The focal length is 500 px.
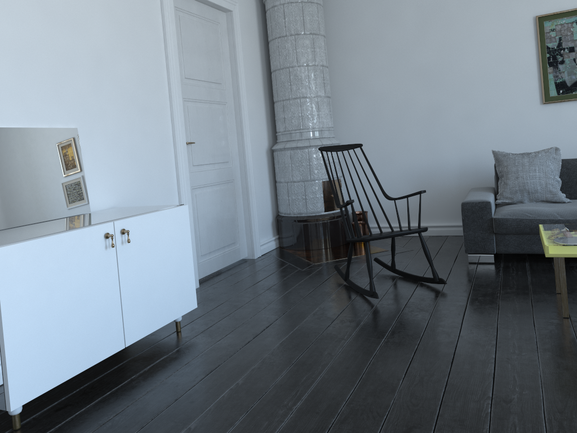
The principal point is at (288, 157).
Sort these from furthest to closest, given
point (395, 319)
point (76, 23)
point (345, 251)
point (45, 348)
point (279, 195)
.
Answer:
point (279, 195), point (345, 251), point (76, 23), point (395, 319), point (45, 348)

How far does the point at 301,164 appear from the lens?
490 cm

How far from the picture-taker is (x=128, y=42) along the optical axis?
3.38m

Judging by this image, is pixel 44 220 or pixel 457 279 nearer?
pixel 44 220

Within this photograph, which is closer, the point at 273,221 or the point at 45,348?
the point at 45,348

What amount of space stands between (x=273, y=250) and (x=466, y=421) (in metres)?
3.42

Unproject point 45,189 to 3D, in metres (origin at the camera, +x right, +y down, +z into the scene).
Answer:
(-1.30, 0.17, 2.66)

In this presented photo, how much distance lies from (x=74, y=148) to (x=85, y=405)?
4.59ft

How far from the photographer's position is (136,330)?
2.47 metres

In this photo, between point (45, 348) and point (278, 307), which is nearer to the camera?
point (45, 348)

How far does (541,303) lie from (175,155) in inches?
103

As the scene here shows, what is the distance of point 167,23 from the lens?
3758mm

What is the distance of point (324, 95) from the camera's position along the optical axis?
16.5ft

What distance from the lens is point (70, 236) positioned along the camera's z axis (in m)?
2.15

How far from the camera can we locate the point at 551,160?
13.5 feet

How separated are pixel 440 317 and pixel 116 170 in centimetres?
215

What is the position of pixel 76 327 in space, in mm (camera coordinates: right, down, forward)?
(-915, 733, 2141)

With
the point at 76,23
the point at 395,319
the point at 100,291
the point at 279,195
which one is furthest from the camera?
the point at 279,195

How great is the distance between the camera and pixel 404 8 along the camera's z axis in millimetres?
5075

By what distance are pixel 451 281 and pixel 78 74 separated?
2.78m

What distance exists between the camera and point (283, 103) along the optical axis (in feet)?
16.4

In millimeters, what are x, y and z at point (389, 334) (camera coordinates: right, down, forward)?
(522, 919, 2574)

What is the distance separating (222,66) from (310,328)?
2.66 meters
